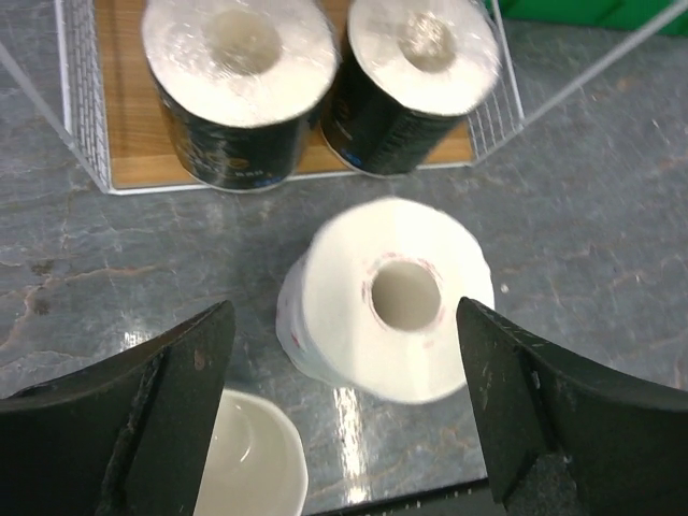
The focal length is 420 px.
What's the depth of the spot at pixel x=282, y=448 in this frame? About 20.7 centimetres.
Which is closer: the spot at pixel x=74, y=393, the spot at pixel x=389, y=338? The spot at pixel x=74, y=393, by the look of it.
I'd like to know the distance between the spot at pixel x=389, y=338 and the spot at pixel x=282, y=448. Best guess: 7.6 centimetres.
The spot at pixel x=237, y=103 closer than 9.2 centimetres to the lens? no
